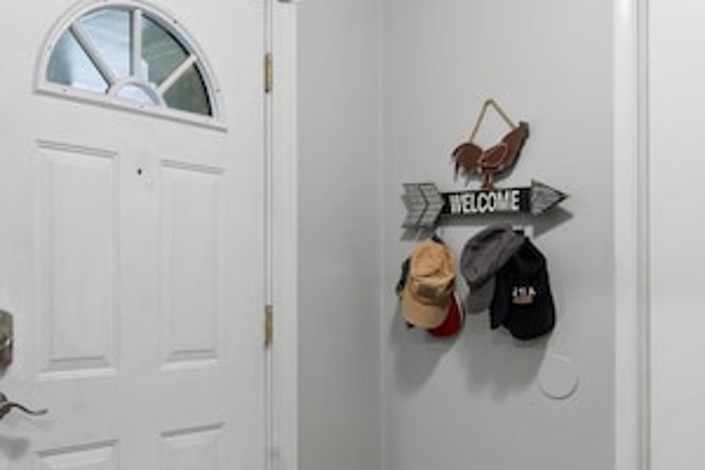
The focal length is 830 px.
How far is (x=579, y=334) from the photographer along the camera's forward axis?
2318mm

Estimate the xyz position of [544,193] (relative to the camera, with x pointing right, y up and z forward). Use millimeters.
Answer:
(533, 110, 2350)

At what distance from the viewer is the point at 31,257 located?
1781 millimetres

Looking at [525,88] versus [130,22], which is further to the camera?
[525,88]

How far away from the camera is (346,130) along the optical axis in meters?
2.66

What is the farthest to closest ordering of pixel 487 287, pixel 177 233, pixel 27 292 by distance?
1. pixel 487 287
2. pixel 177 233
3. pixel 27 292

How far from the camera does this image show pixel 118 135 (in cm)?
198

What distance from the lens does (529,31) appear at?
248cm

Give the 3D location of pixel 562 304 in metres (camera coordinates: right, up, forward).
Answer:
(0.59, -0.20, 2.35)

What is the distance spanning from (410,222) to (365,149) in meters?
0.28

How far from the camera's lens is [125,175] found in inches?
78.3

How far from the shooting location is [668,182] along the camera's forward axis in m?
2.24

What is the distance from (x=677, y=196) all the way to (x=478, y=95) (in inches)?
26.4

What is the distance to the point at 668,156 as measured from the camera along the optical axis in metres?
2.25

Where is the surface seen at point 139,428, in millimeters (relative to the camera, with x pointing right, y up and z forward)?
(-525, -479, 1987)

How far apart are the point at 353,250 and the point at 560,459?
35.3 inches

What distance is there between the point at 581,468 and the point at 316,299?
91 cm

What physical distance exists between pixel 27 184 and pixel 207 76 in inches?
24.6

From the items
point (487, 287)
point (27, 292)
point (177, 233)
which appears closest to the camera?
point (27, 292)

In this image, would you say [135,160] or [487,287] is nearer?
[135,160]

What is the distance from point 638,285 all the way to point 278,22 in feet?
4.06

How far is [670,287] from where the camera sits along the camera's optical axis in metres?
2.21
